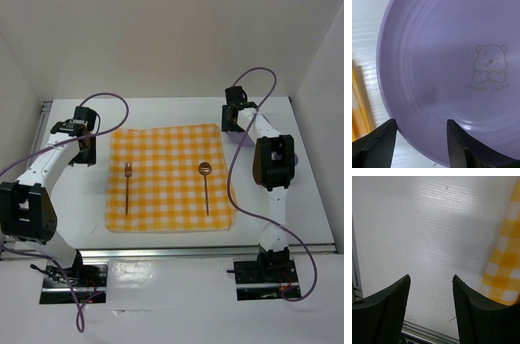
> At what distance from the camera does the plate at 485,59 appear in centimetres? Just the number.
16.4
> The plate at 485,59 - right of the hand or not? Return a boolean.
True
